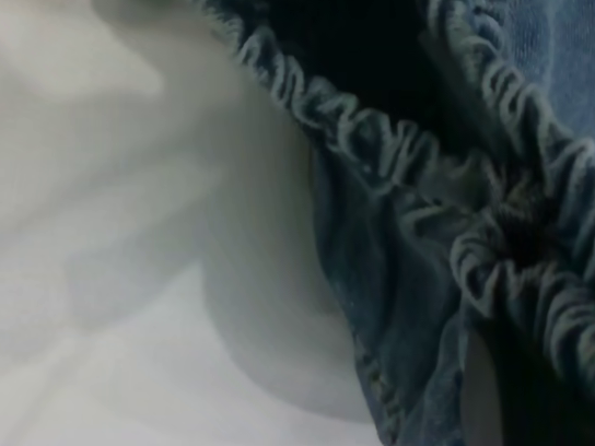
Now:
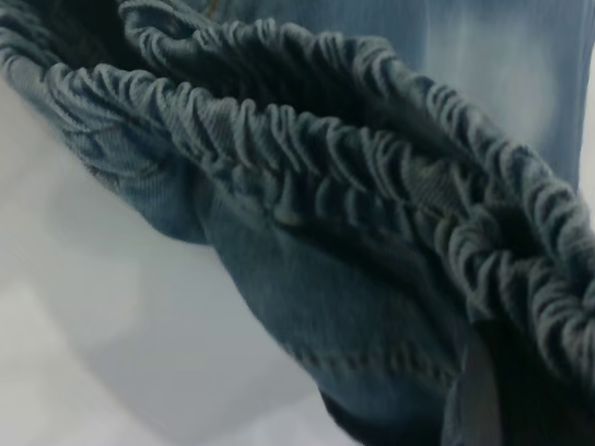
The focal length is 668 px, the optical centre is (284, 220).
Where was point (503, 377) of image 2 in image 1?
on the gripper
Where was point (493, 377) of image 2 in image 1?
on the gripper
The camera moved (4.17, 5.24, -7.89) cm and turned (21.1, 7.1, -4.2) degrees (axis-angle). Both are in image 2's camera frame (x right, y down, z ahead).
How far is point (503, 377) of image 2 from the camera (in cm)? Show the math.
In image 1: it moves with the camera, so can't triangulate
Depth ≈ 10.1 cm
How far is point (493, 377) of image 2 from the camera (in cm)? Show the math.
In image 1: it moves with the camera, so can't triangulate
Depth ≈ 10.1 cm
